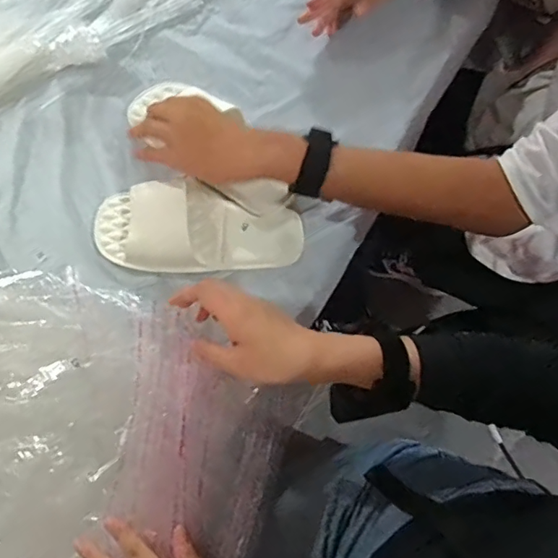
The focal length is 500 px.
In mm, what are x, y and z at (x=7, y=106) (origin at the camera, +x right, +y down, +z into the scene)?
(-351, -223, 613)

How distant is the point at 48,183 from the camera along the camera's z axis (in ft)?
1.898

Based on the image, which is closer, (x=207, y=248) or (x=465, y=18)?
(x=207, y=248)

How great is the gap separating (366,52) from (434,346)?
0.406m

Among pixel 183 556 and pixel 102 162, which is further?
pixel 102 162

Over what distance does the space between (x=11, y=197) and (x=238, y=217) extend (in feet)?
0.906

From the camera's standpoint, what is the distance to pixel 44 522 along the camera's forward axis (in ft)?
1.403

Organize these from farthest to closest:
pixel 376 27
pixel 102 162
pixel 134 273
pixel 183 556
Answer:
pixel 376 27 → pixel 102 162 → pixel 134 273 → pixel 183 556

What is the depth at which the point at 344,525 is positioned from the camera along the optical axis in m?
0.500

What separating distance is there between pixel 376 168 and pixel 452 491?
29.9 cm

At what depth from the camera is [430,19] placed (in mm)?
672

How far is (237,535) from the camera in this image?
449mm

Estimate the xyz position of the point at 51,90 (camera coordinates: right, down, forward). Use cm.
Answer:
(-29.5, -24.4, 61.8)

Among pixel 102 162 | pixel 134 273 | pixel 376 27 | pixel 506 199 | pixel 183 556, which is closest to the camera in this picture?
pixel 183 556

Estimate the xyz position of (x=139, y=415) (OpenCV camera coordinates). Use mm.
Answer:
(-133, 129, 462)

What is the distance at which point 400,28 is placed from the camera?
65.5 centimetres

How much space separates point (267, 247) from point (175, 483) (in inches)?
10.15

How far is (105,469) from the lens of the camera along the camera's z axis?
438 mm

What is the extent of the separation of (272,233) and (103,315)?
0.666 feet

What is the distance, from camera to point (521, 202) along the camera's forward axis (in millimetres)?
467

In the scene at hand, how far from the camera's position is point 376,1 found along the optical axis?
0.640 metres

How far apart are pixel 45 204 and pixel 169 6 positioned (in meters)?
0.329

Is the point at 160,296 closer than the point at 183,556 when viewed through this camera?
No
